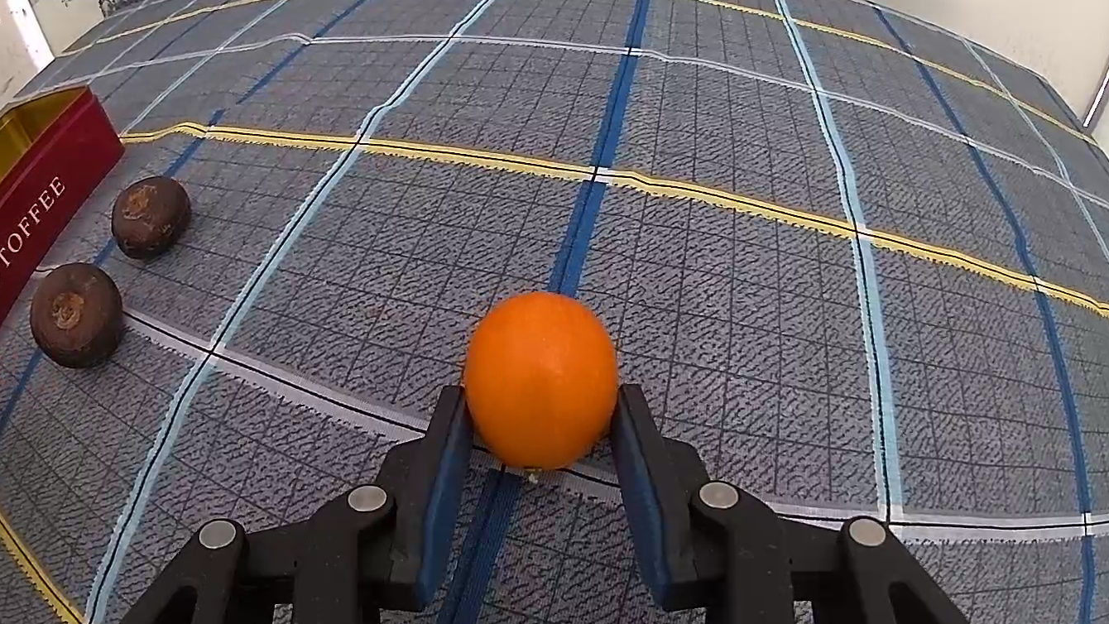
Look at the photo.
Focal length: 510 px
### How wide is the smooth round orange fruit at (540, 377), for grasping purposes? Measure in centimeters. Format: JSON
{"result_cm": 3.3}

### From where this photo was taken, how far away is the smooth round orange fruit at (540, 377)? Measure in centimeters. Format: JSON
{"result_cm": 10.0}

